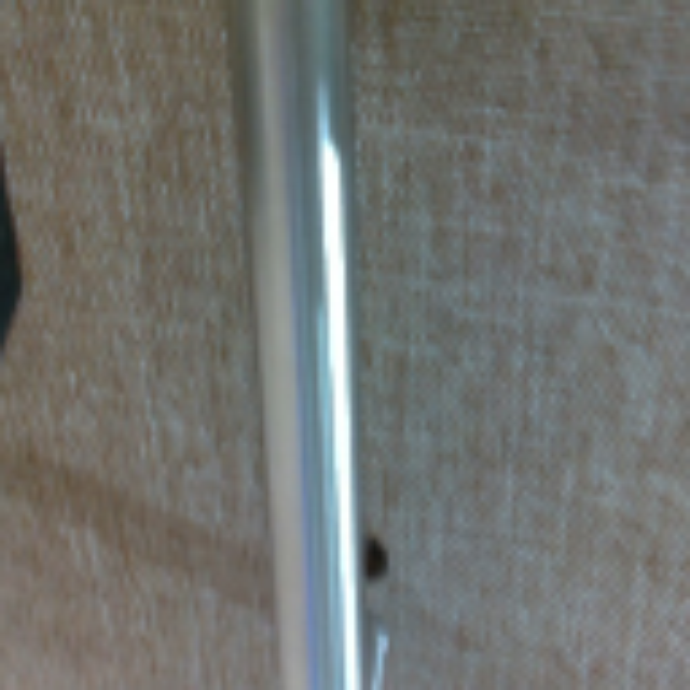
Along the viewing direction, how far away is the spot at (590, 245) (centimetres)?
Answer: Approx. 8.9 cm
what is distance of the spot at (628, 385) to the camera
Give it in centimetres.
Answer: Approx. 9.5 cm
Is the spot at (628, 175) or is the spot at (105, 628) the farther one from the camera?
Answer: The spot at (105, 628)
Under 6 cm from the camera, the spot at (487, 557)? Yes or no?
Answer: No
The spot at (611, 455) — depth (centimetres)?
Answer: Approx. 9.9 cm
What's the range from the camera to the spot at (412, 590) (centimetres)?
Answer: Approx. 11.4 cm
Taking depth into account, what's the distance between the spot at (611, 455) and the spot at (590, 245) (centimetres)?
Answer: Approx. 2.5 cm
